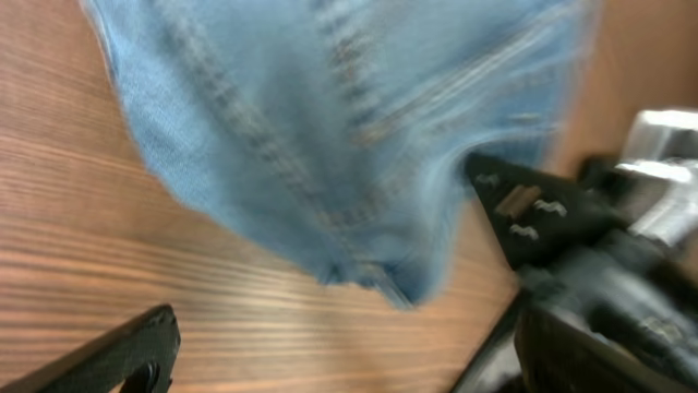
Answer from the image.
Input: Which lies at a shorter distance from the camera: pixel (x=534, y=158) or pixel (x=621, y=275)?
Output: Pixel (x=621, y=275).
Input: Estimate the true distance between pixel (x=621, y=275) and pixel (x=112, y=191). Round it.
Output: 26 cm.
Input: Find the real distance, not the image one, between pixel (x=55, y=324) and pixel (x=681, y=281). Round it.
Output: 32 cm.
